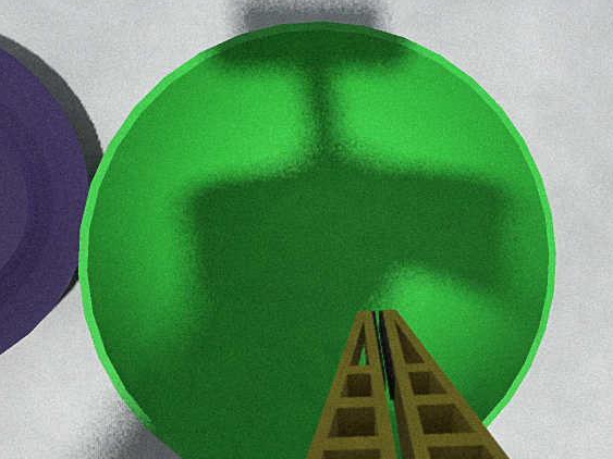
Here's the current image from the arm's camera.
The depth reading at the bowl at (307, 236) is 0.216 m.
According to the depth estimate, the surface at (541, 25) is 0.228 m from the camera.
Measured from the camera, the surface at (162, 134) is 0.169 m away.
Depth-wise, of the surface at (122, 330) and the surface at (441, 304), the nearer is the surface at (122, 330).
